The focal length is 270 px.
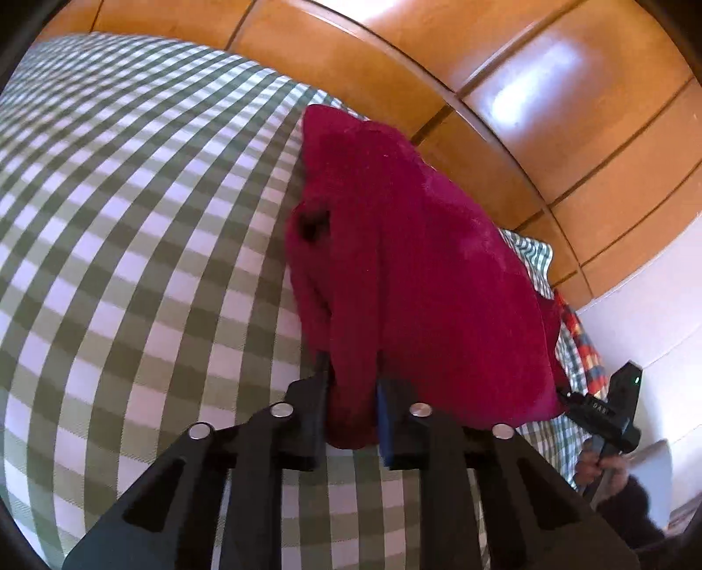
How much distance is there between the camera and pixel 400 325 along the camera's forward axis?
12.6 cm

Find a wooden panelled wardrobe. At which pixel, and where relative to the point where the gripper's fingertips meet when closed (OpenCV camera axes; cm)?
(527,110), offset (34.9, -41.2, 24.1)

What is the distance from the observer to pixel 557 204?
0.56m

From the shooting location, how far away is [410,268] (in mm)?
136

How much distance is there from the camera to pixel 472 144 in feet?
1.49

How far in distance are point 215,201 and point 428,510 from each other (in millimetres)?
163

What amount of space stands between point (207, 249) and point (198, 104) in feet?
0.52

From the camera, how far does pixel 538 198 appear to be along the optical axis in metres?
0.55

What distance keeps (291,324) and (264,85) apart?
0.29m

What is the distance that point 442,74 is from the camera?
338mm

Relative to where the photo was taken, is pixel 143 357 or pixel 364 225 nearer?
pixel 143 357

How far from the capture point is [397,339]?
0.408 feet

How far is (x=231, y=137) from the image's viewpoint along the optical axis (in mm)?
165

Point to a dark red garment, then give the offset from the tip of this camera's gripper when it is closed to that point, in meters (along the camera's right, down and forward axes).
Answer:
[408,263], offset (0.028, -0.051, 0.006)

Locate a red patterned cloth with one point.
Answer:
(579,338)

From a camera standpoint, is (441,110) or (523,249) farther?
(523,249)

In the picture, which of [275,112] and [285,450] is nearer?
[285,450]

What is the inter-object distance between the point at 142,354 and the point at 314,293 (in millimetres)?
84

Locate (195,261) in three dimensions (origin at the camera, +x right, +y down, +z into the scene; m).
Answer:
(-0.074, -0.016, 0.111)

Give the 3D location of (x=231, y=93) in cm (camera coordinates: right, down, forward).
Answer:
(-12.4, -20.1, 19.4)
